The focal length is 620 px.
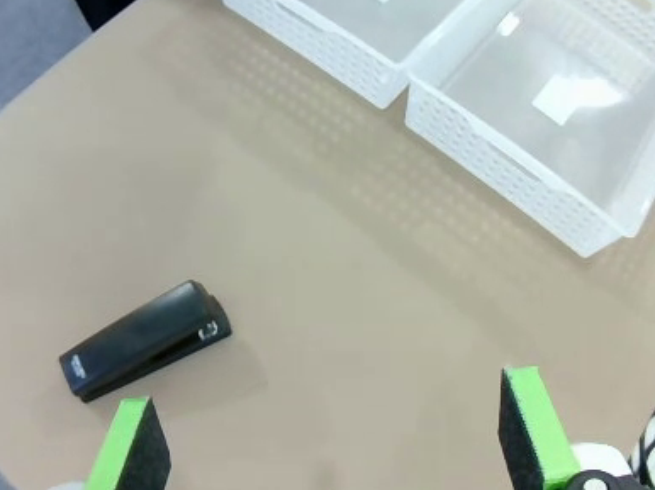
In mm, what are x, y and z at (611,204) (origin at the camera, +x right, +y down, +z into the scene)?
(253, -34, 511)

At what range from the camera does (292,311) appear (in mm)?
452

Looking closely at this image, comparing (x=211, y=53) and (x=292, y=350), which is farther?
(x=211, y=53)

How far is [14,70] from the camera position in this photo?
161.8 cm

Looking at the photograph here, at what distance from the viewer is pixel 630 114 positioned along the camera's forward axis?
55.5 centimetres

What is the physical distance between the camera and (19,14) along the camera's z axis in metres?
1.696

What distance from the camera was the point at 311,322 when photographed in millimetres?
450

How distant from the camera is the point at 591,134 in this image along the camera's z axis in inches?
21.24

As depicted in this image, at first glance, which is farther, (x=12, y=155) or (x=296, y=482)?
(x=12, y=155)

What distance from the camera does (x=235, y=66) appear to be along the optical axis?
53.2 cm

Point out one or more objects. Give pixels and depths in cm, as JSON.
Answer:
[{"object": "stapler", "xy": [146, 338], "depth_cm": 38.5}, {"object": "baskets", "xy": [469, 29], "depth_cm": 51.4}]

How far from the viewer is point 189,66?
0.529 meters

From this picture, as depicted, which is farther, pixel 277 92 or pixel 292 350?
pixel 277 92

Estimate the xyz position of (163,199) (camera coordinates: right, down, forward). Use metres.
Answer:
(-0.130, -0.036, 0.478)

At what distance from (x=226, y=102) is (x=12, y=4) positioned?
1.646m

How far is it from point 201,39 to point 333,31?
143 millimetres

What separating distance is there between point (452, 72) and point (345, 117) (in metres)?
0.113

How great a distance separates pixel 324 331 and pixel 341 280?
0.137ft
